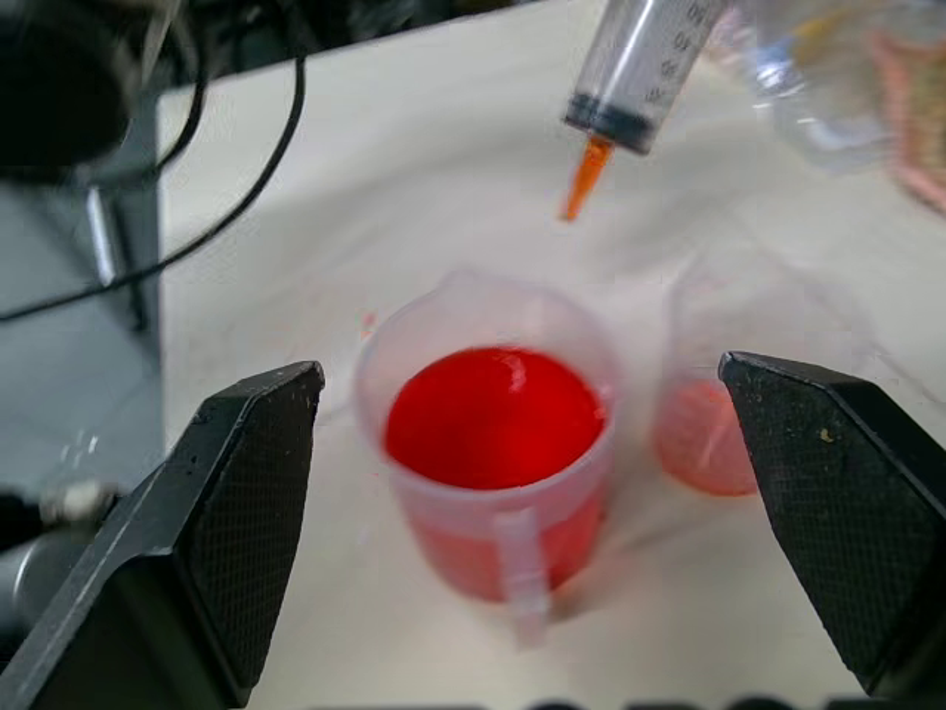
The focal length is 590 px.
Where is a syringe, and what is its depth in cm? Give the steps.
Location: (648, 40)
Edges: (581, 74), (664, 119)
Apparent size = √((664 − 581)² + (119 − 74)²) = 94 px
Real size ≈ 3.6 cm
Depth = focal length × real size ÷ apparent size = 590 × 3.6 ÷ 94 = 22.6 cm
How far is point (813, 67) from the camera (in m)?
0.49
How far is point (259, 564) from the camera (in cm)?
7.1
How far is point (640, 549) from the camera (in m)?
0.26
